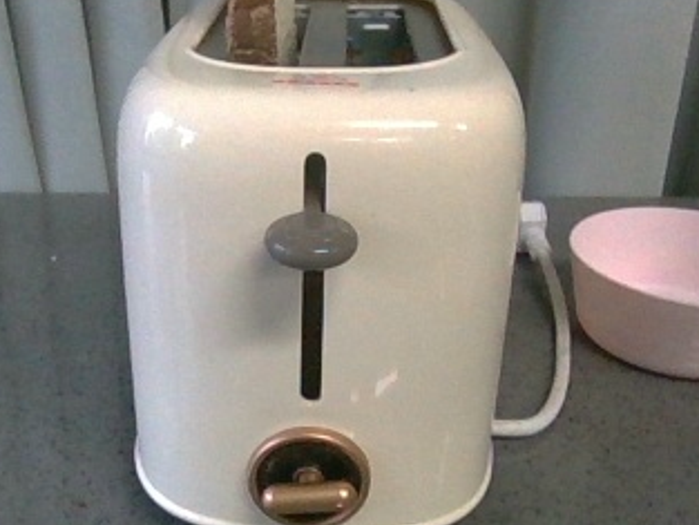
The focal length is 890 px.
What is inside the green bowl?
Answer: The bowl is pink, and looks empty.
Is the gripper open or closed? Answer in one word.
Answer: Unseen
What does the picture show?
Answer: A cream toaster with a grey lever and a copper-coloured knob stands on a dark grey counter, with a slice of bread in one slot and a pink bowl to its right.
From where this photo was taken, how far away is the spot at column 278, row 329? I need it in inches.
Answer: approximately 10.3 inches
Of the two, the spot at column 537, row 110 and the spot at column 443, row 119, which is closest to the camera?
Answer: the spot at column 443, row 119
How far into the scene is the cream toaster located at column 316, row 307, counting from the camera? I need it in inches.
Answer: approximately 10.1 inches
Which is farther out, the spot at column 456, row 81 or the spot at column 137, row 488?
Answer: the spot at column 137, row 488
